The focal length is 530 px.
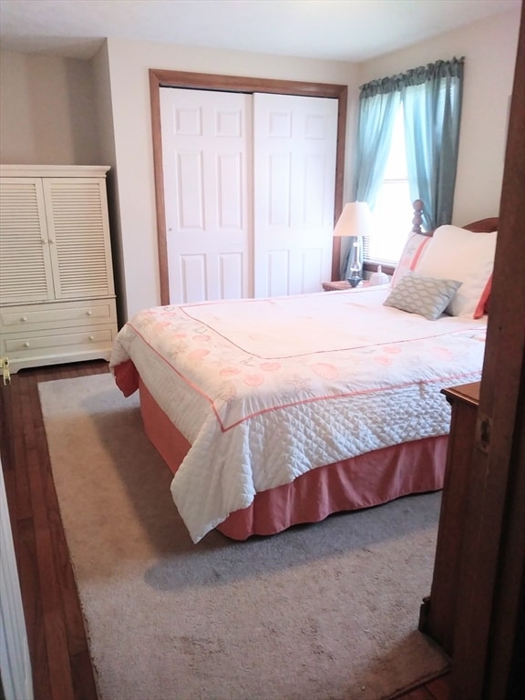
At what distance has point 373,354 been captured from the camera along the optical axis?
233 centimetres

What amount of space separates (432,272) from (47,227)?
2793 millimetres

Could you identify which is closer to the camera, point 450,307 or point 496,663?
point 496,663

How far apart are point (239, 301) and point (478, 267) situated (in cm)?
142

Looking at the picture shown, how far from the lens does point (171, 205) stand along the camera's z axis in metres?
4.33

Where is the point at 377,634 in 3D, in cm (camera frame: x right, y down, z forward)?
(36, 89, 167)

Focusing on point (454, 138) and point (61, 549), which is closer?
point (61, 549)

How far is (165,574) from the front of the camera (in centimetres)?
193

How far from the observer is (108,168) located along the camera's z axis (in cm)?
408

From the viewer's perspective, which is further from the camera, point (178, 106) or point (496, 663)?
point (178, 106)

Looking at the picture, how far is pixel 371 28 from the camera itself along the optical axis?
3.61m

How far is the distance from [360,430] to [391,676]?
0.86 metres

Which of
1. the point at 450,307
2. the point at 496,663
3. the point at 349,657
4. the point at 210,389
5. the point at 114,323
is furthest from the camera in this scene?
the point at 114,323

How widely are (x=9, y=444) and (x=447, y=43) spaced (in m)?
3.83

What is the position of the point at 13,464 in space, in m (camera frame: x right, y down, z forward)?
(-1.28, 0.59, 2.74)

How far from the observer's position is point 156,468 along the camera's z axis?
2697 mm

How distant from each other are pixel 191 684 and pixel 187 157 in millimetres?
3761

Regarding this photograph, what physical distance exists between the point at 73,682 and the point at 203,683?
1.22 ft

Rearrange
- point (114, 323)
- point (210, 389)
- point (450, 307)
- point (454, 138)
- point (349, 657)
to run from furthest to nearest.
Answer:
point (114, 323), point (454, 138), point (450, 307), point (210, 389), point (349, 657)

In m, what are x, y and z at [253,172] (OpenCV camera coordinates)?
(-0.07, -1.49, 4.50)

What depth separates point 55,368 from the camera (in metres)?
4.27

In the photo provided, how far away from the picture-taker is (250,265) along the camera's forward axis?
4715mm

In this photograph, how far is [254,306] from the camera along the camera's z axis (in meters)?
3.22
